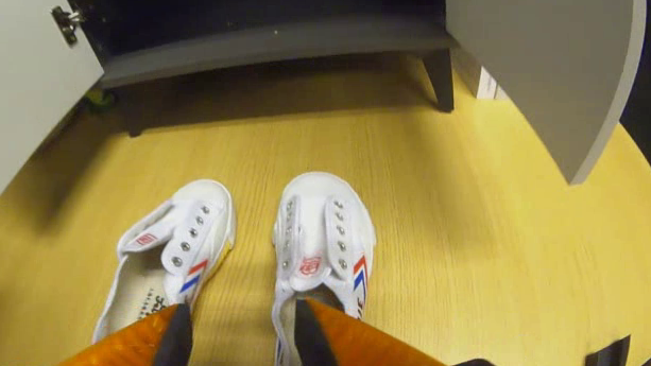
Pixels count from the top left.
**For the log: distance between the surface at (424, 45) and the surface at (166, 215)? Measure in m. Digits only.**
0.343

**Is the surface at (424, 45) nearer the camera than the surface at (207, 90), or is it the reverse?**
surface at (424, 45)

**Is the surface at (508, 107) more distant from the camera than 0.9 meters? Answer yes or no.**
No

